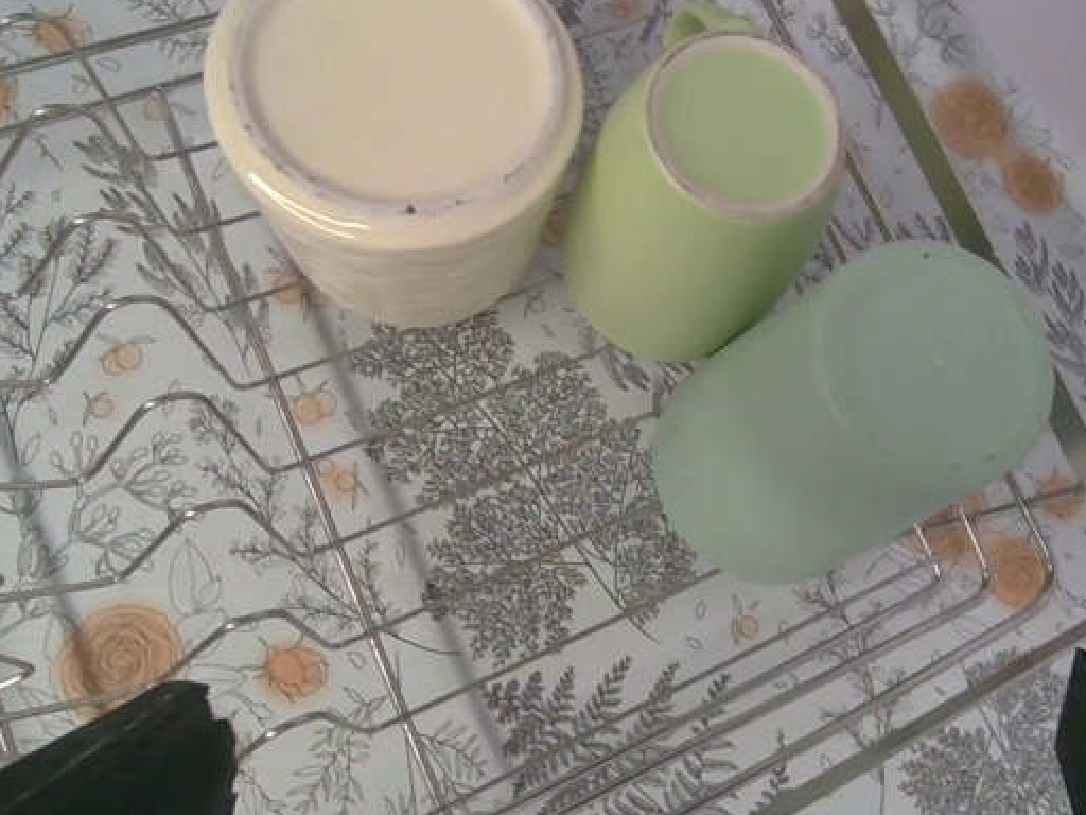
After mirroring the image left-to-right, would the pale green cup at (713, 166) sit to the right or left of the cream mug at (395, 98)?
left
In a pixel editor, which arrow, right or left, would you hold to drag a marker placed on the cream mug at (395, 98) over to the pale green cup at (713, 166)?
right
